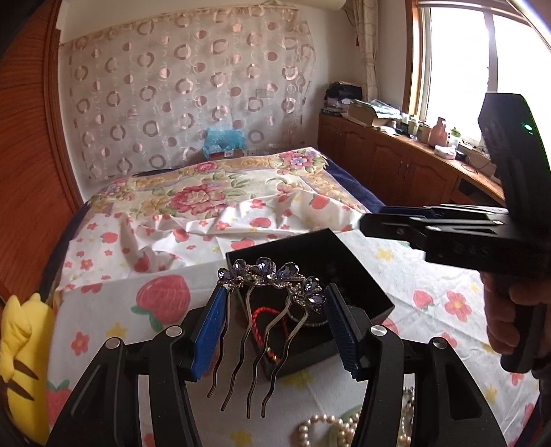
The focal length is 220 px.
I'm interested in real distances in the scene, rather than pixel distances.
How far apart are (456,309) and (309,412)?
0.783 ft

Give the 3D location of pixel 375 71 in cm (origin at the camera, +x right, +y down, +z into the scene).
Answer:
(94.0, -145.4, 154.9)

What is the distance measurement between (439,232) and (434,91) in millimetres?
2091

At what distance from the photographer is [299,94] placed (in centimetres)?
179.5

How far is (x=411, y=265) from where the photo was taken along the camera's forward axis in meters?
0.28

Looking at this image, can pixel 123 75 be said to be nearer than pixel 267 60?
Yes

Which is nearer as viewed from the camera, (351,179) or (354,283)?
(354,283)

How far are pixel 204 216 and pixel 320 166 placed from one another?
747 millimetres

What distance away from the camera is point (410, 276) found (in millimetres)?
266

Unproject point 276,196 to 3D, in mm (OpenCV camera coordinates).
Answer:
(4, -120, 965)

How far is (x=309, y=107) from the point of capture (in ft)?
6.34

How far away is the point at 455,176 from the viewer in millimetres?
900

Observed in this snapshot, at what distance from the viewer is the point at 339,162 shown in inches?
76.42

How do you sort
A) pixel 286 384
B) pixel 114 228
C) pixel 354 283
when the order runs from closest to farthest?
pixel 286 384
pixel 354 283
pixel 114 228

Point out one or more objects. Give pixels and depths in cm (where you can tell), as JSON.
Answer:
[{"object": "floral blanket", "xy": [206, 191], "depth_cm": 103.1}, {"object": "jewelled hair comb", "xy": [273, 276], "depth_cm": 11.6}, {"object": "yellow plush toy", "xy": [20, 351]}, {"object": "open black jewelry box", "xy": [348, 266], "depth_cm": 22.8}, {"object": "red cord bracelet", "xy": [263, 321]}, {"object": "pearl necklace", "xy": [327, 429]}]

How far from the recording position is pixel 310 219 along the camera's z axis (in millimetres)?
785

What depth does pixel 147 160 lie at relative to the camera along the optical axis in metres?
1.66

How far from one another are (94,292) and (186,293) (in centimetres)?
15.2
